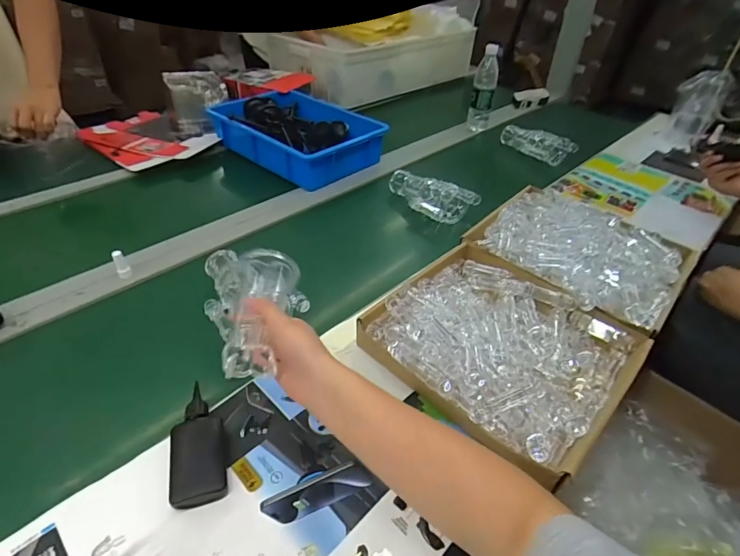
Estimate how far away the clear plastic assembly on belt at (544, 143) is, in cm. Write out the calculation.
Edges: (503, 129), (575, 153)
Physical size ≈ 21.6 cm
Size in pixels = √((575 - 503)² + (153 - 129)²) = 76 px
Focal length ≈ 420 px
Distance = focal length × physical size / size in pixels = 420 × 21.6 / 76 = 119.4 cm
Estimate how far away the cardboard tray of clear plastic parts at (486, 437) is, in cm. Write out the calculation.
Edges: (369, 307), (590, 449)
Physical size ≈ 36.1 cm
Size in pixels = √((590 - 369)² + (449 - 307)²) = 263 px
Distance = focal length × physical size / size in pixels = 420 × 36.1 / 263 = 57.7 cm
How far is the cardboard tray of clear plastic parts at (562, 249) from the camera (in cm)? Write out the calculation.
Edges: (488, 215), (675, 299)
Physical size ≈ 36.2 cm
Size in pixels = √((675 - 488)² + (299 - 215)²) = 205 px
Distance = focal length × physical size / size in pixels = 420 × 36.2 / 205 = 74.2 cm
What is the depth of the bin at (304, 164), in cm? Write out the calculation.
Edges: (211, 106), (372, 165)
Physical size ≈ 44.4 cm
Size in pixels = √((372 - 211)² + (165 - 106)²) = 171 px
Distance = focal length × physical size / size in pixels = 420 × 44.4 / 171 = 109.1 cm
